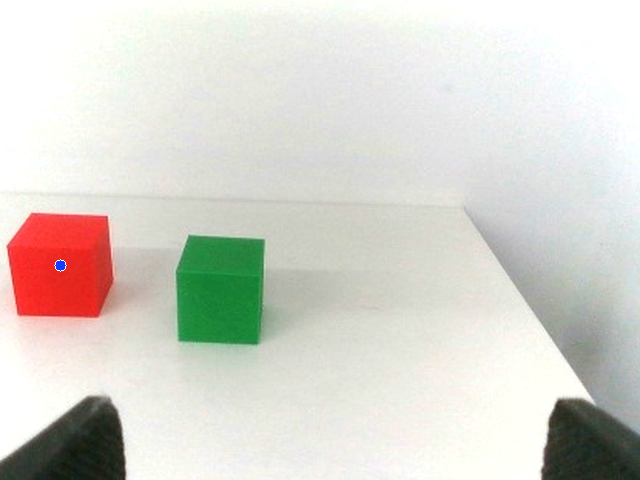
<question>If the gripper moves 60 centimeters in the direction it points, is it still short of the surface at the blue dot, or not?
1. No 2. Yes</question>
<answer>1.</answer>
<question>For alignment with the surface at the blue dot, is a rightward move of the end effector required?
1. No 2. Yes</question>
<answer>1.</answer>
